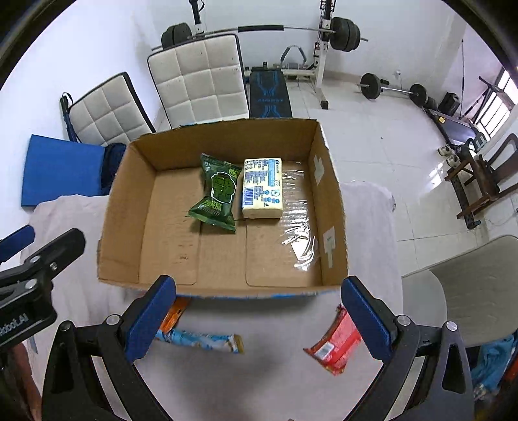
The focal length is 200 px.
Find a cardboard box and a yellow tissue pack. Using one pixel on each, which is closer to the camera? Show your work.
Cardboard box: at (113, 214), depth ~ 27.1 cm
Yellow tissue pack: at (263, 188), depth ~ 31.8 cm
Depths: 27.1 < 31.8
Closer to the camera: cardboard box
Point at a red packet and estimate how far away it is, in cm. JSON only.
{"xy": [337, 347], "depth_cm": 26.1}
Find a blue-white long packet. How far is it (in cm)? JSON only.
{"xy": [201, 340], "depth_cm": 27.2}
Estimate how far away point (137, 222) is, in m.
0.335
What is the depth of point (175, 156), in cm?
36.4
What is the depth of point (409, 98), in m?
1.696
